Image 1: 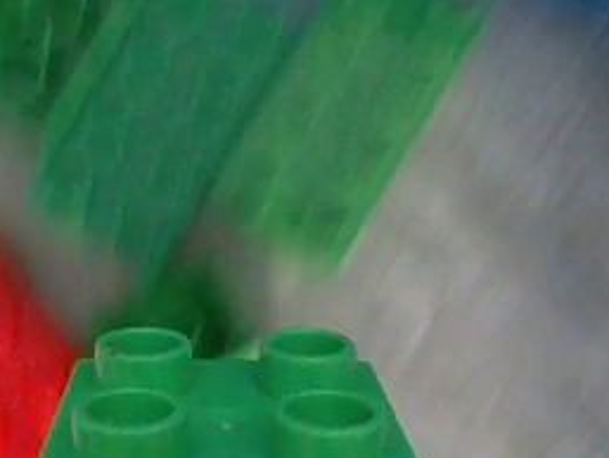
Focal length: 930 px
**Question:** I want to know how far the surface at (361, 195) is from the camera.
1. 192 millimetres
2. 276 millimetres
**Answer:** 1.

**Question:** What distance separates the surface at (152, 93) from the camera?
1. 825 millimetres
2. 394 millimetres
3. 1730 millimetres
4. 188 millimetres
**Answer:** 4.

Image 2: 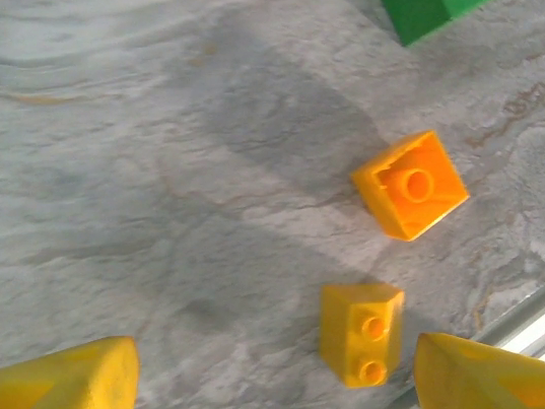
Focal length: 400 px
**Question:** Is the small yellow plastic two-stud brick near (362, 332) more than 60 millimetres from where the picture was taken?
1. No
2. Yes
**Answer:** 2.

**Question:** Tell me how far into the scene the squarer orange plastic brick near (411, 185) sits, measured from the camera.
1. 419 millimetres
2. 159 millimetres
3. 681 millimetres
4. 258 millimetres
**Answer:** 2.

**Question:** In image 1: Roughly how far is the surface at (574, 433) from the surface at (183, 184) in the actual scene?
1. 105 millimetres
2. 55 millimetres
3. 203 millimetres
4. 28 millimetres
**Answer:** 1.

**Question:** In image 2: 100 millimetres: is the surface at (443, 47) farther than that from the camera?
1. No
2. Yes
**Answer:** 2.

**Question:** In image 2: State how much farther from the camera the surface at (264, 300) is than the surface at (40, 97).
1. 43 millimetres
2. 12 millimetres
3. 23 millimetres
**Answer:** 3.

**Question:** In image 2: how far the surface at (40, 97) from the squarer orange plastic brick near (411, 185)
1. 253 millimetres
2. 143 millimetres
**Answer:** 2.

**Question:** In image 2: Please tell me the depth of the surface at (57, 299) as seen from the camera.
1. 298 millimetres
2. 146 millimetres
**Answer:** 2.

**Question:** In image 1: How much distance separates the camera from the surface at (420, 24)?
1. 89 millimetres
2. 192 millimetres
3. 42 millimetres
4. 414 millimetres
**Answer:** 2.

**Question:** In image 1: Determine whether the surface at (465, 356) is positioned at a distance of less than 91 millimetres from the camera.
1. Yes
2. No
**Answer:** 2.

